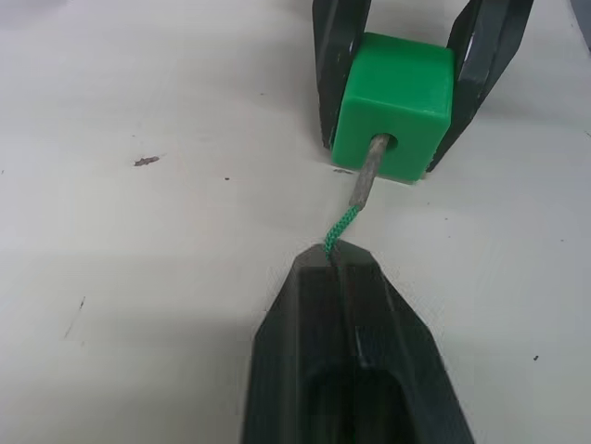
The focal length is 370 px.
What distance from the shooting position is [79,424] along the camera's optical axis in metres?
0.072

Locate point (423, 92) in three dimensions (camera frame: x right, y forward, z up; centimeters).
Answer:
(3.1, 8.9, 3.2)

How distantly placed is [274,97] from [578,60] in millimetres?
123

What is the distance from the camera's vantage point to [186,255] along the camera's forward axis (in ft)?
0.299

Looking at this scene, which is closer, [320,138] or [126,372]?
[126,372]

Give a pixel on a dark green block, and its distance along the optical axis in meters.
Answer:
(393,107), 0.087 meters

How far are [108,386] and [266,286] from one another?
40 mm

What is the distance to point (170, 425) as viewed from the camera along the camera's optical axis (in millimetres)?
73

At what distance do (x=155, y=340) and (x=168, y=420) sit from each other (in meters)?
0.017

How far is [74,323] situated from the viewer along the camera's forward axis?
81 mm

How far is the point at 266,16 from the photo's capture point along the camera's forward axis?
0.463 feet

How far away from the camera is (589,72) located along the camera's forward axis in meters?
0.139

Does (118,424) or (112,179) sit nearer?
(118,424)

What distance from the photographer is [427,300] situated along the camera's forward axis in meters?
0.090

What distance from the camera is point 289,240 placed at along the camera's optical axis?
0.312ft

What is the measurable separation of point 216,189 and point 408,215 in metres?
0.054

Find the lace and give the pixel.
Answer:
(340,225)

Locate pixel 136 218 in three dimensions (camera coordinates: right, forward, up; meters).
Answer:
(-0.041, 0.095, 0.001)

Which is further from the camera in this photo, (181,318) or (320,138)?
(320,138)
